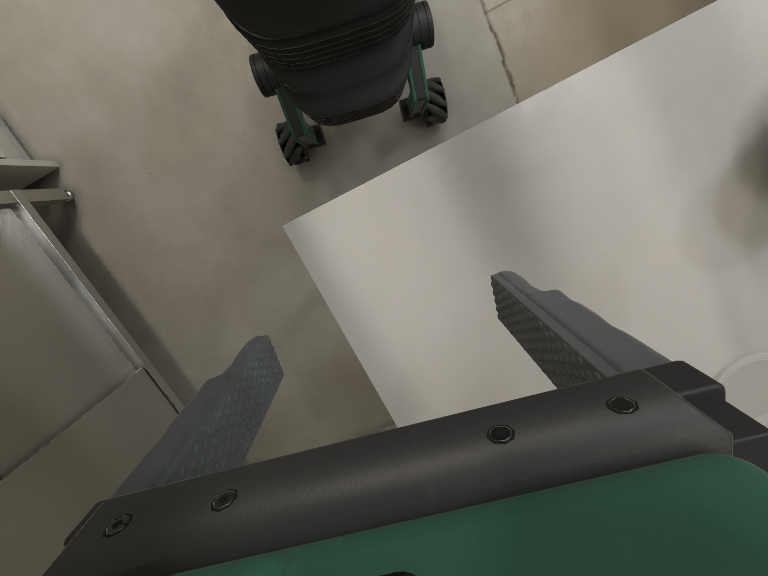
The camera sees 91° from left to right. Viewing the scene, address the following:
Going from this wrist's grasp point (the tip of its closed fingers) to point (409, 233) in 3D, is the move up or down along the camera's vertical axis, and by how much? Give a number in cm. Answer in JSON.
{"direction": "up", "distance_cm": 7.9}

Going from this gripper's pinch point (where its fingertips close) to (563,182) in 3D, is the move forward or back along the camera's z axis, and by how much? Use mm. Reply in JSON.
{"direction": "forward", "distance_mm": 215}

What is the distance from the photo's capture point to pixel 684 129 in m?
0.39

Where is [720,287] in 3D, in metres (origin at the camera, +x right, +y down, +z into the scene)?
(0.391, -0.001, 0.436)

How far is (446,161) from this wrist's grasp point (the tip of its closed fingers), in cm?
26.5

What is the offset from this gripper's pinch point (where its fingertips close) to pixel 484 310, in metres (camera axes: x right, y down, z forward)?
(0.118, 0.007, 0.255)

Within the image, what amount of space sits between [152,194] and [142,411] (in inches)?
25.58

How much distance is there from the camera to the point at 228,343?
4.319 ft

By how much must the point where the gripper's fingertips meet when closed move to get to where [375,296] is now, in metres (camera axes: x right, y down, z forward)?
(-0.010, -0.009, 0.249)

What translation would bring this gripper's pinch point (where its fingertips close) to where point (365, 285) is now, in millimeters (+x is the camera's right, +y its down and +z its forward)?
(-21, -22, 245)

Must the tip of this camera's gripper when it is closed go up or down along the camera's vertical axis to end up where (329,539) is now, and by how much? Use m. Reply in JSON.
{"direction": "down", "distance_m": 0.018}

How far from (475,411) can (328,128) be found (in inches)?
46.33

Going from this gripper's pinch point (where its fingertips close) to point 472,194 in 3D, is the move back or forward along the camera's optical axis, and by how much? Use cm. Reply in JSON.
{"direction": "forward", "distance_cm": 21.7}

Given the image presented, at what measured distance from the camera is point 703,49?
365 millimetres

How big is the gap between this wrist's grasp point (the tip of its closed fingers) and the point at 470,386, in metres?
0.32

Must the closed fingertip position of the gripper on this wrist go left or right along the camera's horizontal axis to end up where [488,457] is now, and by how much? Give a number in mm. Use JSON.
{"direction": "right", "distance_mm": 17}

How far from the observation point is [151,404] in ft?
3.56

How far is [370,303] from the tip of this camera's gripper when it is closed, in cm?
25.1

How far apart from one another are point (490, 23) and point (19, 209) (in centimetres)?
136.4

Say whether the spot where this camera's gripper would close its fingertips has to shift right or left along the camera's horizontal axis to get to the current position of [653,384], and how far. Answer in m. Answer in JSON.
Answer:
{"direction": "right", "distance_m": 0.047}
